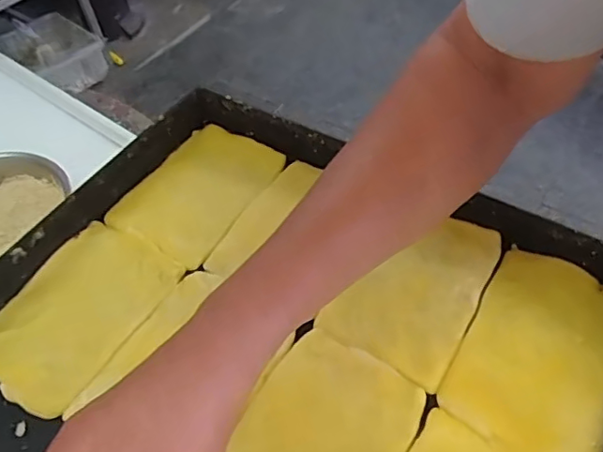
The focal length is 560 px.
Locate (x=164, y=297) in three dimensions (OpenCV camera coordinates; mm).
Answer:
(-99, 52, 416)

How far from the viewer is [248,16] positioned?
6.841 feet

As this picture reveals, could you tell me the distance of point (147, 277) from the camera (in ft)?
1.391

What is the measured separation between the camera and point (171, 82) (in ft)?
6.308

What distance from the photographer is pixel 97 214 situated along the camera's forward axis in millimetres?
456

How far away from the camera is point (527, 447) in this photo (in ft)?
1.092

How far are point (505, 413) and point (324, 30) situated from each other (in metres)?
1.934

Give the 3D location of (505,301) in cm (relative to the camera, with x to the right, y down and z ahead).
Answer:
(14.6, 5.4, 39.5)

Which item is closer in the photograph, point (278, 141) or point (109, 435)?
point (109, 435)

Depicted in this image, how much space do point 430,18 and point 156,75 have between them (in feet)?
3.387

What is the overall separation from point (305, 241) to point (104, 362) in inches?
7.05

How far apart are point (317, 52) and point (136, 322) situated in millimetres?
1766

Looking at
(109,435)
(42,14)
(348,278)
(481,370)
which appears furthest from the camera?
(42,14)

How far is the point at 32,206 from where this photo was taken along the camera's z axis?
51.4 cm

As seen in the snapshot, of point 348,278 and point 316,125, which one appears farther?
point 316,125

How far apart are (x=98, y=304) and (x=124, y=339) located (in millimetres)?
35

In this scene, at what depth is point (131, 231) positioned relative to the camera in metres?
0.445

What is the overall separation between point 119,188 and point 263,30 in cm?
173.5

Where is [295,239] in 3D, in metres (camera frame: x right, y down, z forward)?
(-0.003, 0.007, 0.306)

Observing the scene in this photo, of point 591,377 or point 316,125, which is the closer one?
point 591,377

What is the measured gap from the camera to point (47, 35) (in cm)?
171.6

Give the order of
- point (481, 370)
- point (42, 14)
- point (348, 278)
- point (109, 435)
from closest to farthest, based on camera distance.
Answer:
point (109, 435)
point (348, 278)
point (481, 370)
point (42, 14)

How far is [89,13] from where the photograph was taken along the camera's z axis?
173.4cm
